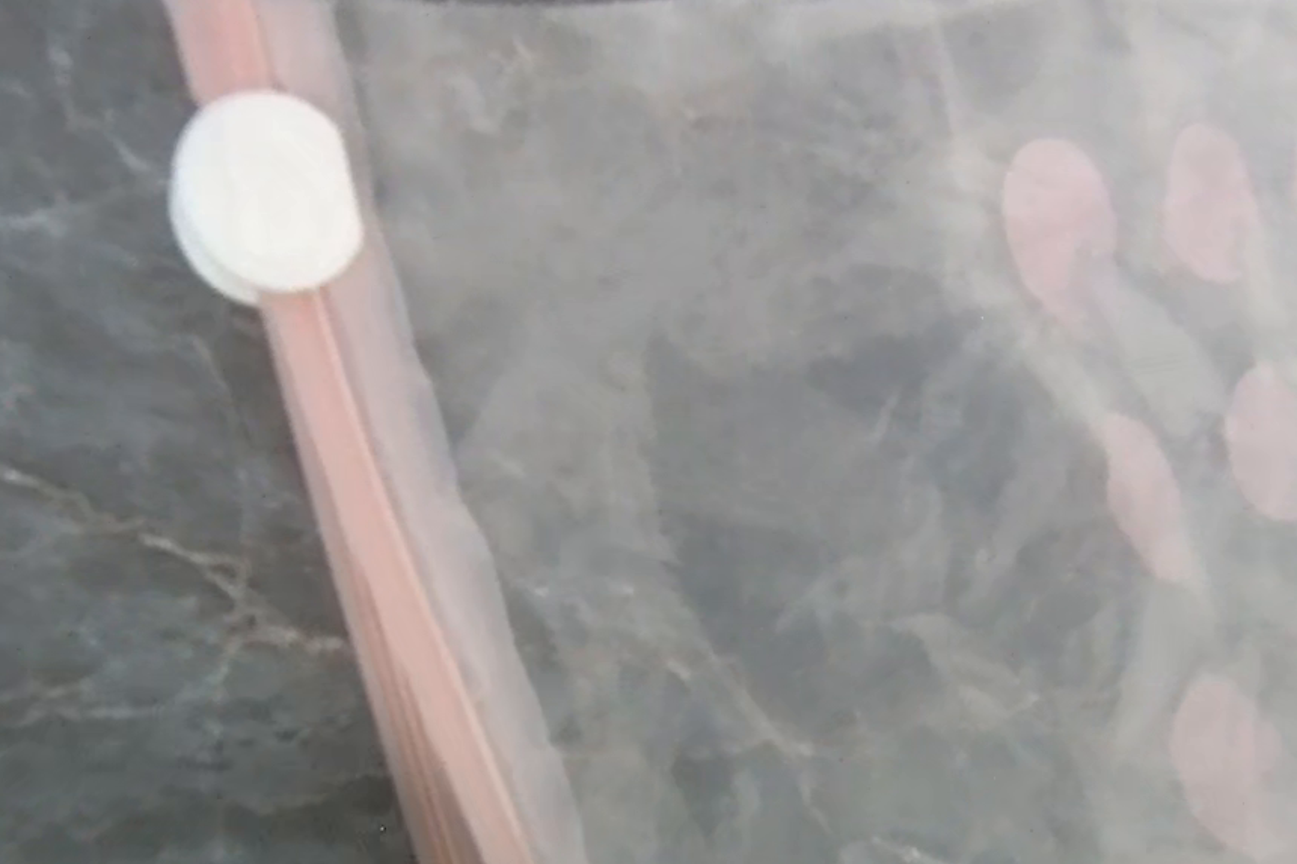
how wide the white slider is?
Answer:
1.6 centimetres.
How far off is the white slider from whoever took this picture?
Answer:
9.3 centimetres.
